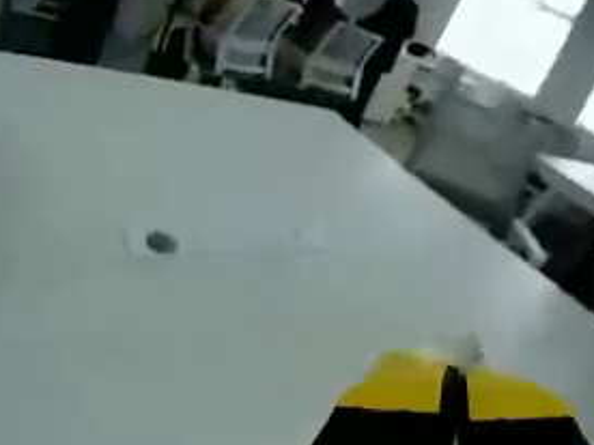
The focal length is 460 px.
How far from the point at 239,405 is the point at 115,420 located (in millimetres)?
116

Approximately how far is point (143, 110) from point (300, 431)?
647 millimetres

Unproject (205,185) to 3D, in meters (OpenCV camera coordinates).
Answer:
(-0.142, -0.051, 0.690)

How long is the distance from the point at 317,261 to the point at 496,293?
316 mm

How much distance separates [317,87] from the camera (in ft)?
10.257

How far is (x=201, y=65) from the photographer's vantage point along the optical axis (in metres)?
2.623

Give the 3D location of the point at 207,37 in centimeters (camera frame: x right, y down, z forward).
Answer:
(-59.3, -105.2, 255.3)

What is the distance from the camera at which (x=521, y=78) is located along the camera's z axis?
4442mm

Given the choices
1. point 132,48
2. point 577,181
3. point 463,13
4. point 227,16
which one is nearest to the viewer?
point 577,181

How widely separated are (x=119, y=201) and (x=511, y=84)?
16.396ft

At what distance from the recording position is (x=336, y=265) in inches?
25.04

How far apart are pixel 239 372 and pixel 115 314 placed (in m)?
0.133

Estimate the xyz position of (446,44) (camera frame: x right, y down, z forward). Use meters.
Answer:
(1.810, -2.247, 5.185)

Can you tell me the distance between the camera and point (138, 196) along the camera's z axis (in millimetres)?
600

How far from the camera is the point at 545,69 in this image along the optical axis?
4217 millimetres

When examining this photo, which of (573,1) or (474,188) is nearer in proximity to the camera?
(474,188)

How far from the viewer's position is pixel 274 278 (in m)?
0.567

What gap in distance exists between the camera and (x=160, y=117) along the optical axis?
828mm

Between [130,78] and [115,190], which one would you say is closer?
[115,190]

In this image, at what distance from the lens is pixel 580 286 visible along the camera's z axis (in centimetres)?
87.9

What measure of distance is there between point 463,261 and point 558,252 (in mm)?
1679

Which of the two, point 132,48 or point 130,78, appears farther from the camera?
point 132,48

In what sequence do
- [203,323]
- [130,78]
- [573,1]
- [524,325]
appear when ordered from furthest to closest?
[573,1] > [130,78] > [524,325] > [203,323]
